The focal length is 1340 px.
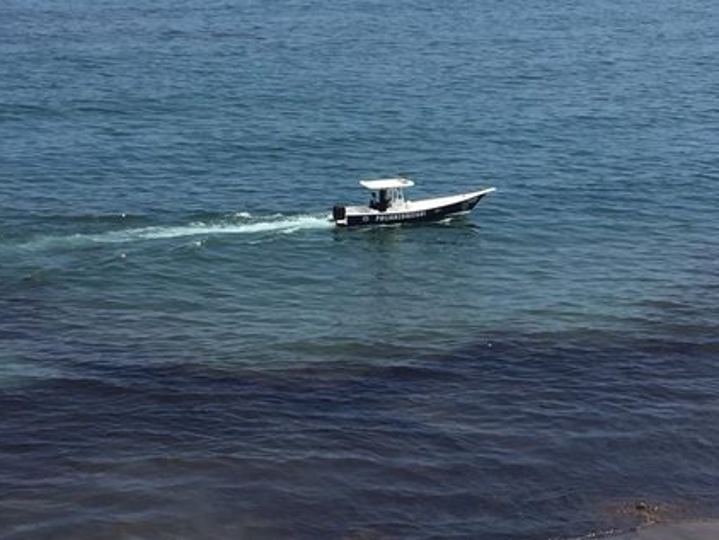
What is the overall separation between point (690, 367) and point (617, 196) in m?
24.2

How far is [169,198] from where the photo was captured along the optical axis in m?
73.9

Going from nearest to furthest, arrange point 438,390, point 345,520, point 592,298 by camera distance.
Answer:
point 345,520, point 438,390, point 592,298

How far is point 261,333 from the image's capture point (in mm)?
56873

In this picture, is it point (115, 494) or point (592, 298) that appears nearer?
point (115, 494)

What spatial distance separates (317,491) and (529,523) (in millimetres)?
6887

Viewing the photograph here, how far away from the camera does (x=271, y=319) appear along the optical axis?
192 ft

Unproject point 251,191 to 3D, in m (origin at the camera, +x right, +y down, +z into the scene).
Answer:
(-6.08, -4.41, 75.78)

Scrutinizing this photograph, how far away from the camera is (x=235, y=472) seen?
4468cm

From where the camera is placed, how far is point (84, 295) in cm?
6014

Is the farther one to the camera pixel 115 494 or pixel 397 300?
pixel 397 300

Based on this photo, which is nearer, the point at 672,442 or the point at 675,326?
the point at 672,442

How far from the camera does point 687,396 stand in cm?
5129

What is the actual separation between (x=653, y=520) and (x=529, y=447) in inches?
235

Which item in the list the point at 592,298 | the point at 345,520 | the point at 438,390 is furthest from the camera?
the point at 592,298

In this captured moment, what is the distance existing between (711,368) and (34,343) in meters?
27.4

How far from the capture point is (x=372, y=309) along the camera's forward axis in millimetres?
60366

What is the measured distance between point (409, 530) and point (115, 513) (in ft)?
29.9

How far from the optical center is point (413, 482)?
145 feet

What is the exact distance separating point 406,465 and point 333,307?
52.7ft

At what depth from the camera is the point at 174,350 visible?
179ft

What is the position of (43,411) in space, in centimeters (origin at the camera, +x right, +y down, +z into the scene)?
(-1138, 510, 4883)

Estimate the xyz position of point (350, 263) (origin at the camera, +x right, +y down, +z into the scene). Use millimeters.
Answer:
(-459, -336, 66285)
